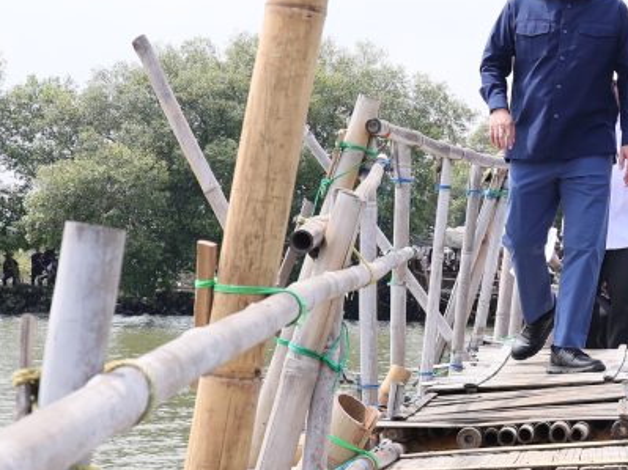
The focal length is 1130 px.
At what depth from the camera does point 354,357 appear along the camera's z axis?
23.1m

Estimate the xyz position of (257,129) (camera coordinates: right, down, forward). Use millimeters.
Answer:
(-101, -198, 2175)

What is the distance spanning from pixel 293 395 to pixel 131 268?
3671cm

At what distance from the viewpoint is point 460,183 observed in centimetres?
3800

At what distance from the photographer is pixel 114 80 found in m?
42.6

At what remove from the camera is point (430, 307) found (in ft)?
22.3

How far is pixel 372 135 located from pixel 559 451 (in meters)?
1.69

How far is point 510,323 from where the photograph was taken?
9574 millimetres

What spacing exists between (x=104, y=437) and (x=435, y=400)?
14.1 ft

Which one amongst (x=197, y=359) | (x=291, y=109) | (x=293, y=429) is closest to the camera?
(x=197, y=359)

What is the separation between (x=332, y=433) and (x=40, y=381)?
2.64m

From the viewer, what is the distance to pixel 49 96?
43.6 m

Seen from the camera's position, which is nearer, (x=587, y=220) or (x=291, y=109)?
(x=291, y=109)

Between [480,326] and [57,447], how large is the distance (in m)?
6.34

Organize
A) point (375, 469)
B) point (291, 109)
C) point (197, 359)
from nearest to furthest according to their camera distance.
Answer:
point (197, 359) → point (291, 109) → point (375, 469)

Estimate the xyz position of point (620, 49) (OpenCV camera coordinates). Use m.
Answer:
(1.40, -0.85, 5.05)

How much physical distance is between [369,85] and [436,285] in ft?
119

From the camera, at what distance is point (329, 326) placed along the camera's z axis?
2.72 m

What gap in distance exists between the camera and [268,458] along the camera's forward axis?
2.53 metres

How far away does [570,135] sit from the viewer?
5.11 meters

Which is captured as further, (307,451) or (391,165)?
(391,165)

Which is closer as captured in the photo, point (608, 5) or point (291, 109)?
point (291, 109)

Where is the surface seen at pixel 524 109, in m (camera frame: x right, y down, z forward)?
(0.98, -0.59, 5.19)
